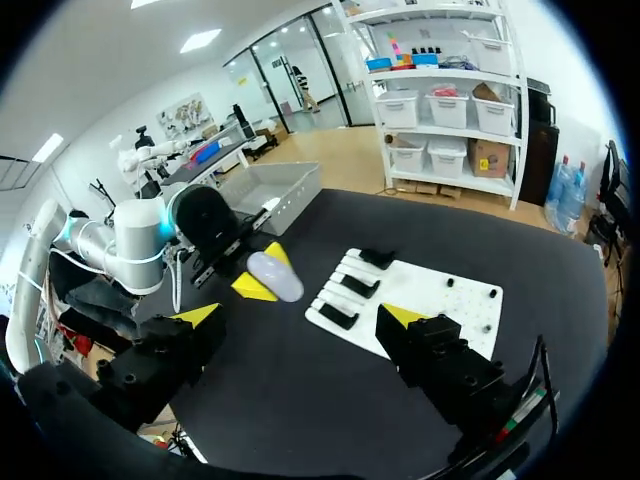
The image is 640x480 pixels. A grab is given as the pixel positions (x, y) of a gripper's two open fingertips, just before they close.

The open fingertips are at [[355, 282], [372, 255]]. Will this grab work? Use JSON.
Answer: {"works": false, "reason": "finger_hits_object"}

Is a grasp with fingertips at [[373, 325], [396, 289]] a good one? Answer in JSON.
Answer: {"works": false, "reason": "misses"}

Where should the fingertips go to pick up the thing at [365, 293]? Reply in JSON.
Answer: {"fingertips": [[354, 301], [366, 280]]}

